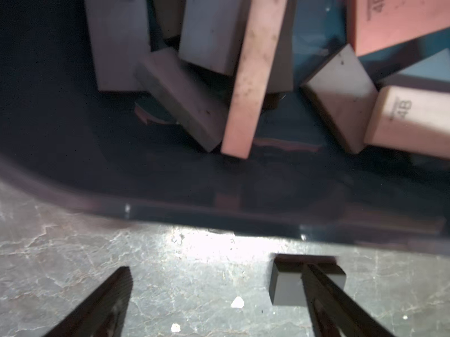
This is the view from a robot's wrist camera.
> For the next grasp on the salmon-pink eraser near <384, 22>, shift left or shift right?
right
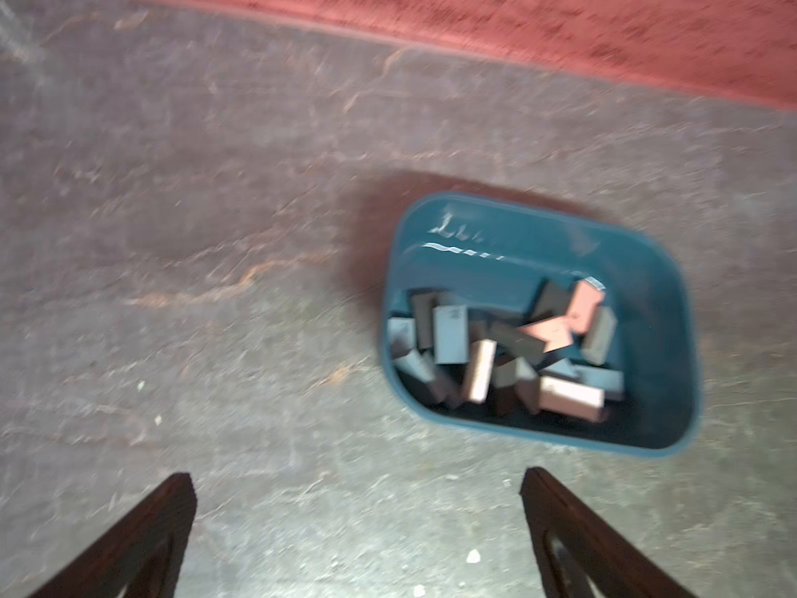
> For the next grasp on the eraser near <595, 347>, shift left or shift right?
right
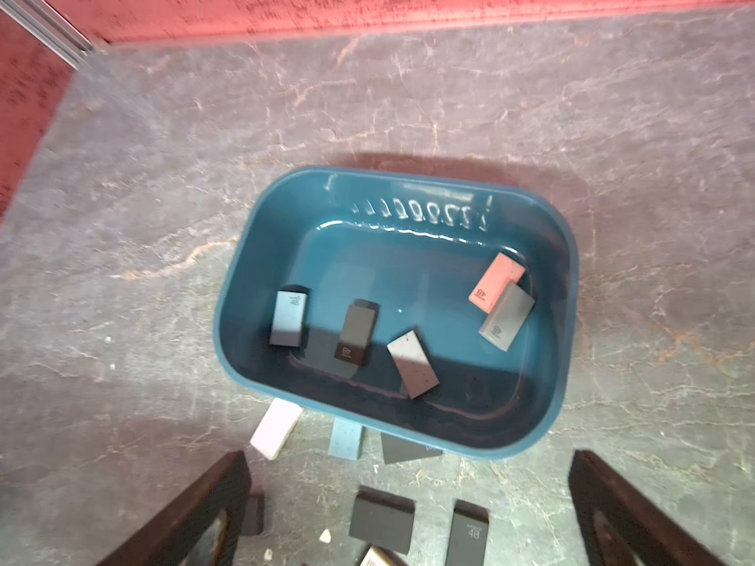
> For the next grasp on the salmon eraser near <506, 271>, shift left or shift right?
right
